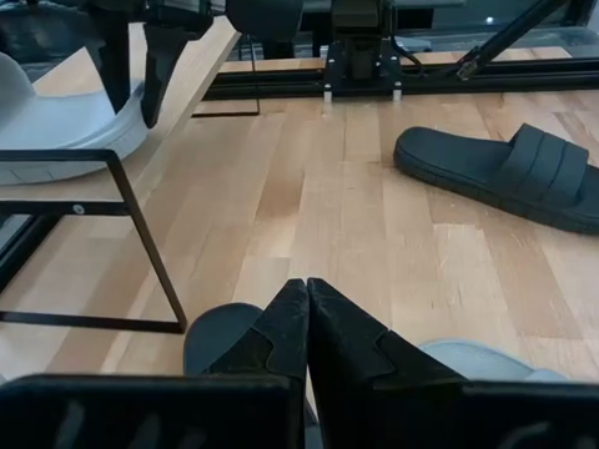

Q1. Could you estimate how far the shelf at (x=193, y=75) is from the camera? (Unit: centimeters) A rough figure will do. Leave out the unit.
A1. 39

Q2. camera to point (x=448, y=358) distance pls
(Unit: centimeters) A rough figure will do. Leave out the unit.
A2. 29

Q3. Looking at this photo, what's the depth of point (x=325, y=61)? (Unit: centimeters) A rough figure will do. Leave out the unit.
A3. 75

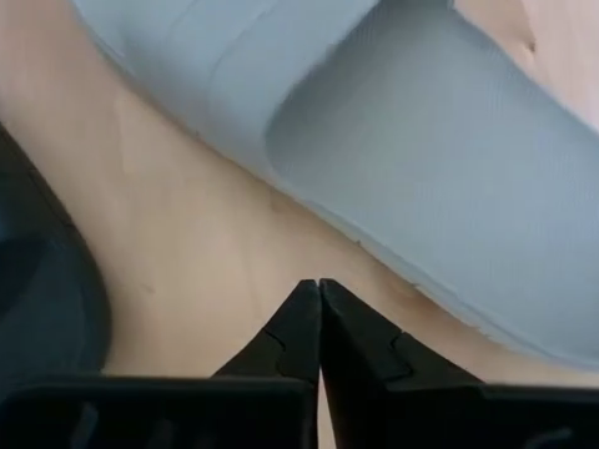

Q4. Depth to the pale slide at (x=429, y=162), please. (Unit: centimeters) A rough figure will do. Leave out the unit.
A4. 18

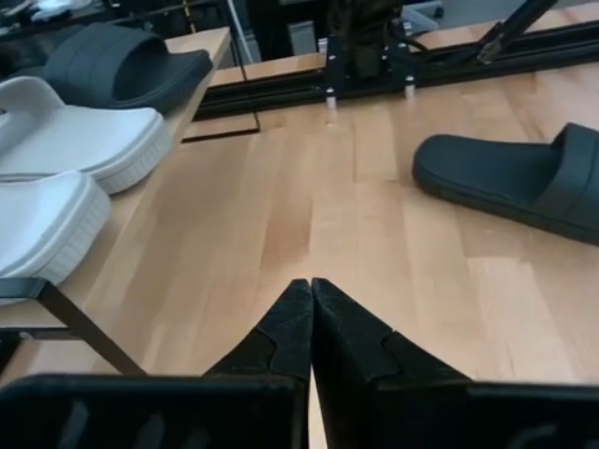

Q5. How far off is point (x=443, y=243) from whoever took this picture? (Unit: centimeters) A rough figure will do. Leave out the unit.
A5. 38

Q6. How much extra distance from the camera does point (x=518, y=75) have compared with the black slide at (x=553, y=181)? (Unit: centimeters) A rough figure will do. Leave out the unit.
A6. 21

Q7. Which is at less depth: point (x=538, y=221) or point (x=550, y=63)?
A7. point (x=538, y=221)

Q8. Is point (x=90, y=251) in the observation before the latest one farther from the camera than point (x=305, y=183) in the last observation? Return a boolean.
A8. false

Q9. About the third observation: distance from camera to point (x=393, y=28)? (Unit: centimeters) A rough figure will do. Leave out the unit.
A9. 56

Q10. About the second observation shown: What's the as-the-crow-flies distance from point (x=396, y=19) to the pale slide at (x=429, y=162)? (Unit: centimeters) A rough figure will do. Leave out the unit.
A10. 7

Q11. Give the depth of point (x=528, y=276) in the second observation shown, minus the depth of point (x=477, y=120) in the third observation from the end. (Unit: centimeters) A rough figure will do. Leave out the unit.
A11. -41

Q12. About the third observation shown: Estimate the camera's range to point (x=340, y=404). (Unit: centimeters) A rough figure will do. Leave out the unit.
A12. 7

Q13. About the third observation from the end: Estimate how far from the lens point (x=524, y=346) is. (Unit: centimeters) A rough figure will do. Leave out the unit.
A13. 32

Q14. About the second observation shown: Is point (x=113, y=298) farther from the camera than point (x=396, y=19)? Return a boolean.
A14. false

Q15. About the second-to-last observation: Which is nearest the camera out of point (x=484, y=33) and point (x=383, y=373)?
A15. point (x=383, y=373)

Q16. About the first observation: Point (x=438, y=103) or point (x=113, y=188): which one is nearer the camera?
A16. point (x=113, y=188)

